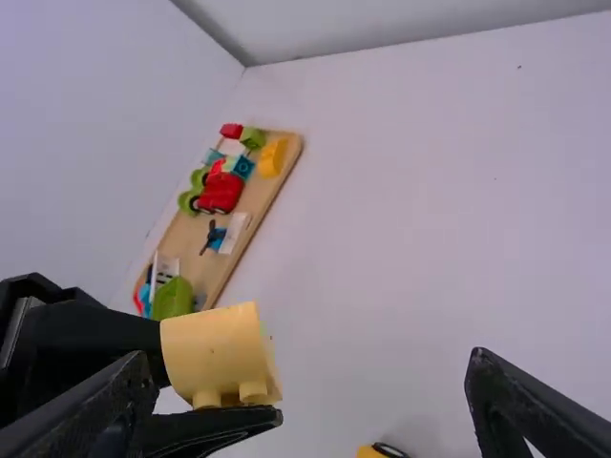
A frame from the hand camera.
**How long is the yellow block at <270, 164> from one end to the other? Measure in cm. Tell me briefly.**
Tip to tip, the yellow block at <270, 164> measures about 5.6cm.

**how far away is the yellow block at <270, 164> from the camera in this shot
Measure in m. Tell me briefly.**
The distance from the camera to the yellow block at <270, 164> is 0.543m.

